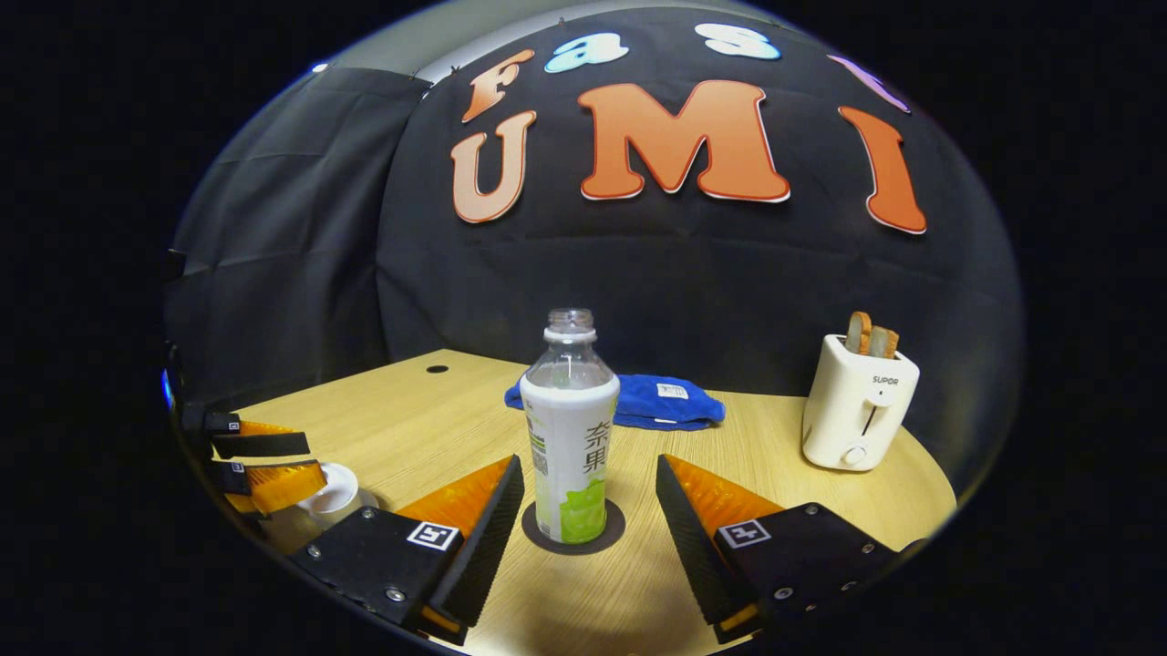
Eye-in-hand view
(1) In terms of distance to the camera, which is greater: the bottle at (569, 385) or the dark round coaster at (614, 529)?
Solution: dark round coaster
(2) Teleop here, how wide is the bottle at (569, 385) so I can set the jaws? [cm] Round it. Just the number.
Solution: 5
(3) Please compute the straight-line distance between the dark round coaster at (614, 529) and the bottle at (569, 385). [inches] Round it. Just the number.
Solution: 7
